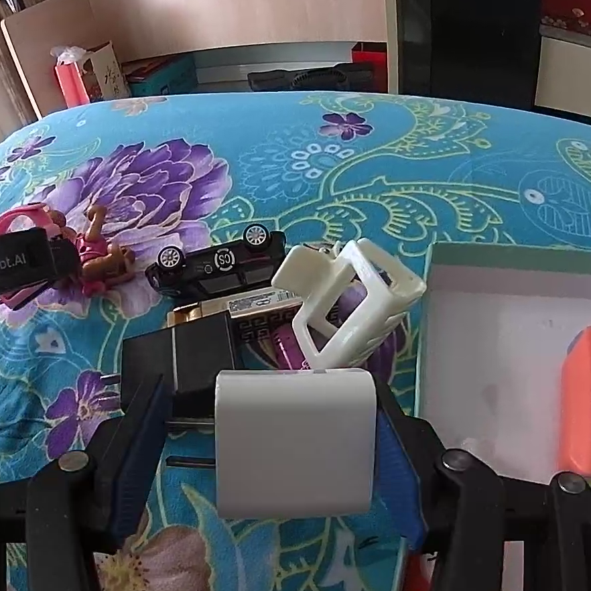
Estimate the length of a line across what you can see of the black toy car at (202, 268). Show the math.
Actual span ≈ 6.9 cm
Endpoints: (149, 282), (284, 248)
Span in the image = √((284 − 149)² + (282 − 248)²) = 139 px
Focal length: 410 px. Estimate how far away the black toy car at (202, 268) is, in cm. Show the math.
Distance from the camera = focal length × actual span ÷ span in the image = 410 × 6.9 ÷ 139 = 20.4 cm
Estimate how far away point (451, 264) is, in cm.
18.2
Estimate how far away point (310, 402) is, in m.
0.099
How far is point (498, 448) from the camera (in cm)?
13.2
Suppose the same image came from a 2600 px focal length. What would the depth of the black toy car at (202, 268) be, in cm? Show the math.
Distance from the camera = focal length × actual span ÷ span in the image = 2600 × 6.9 ÷ 139 = 129.1 cm
